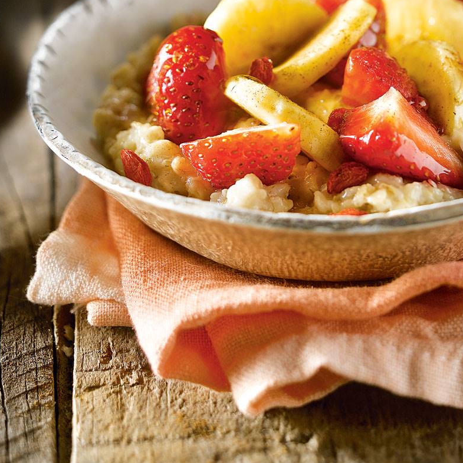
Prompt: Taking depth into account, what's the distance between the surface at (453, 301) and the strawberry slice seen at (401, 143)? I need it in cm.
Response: about 4.6 centimetres

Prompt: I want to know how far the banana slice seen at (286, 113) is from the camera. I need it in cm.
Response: about 41.9 centimetres

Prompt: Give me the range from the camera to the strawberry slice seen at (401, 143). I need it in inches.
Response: about 15.9 inches

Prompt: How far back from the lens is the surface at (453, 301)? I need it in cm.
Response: about 41.0 centimetres

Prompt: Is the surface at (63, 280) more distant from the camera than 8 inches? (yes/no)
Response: yes

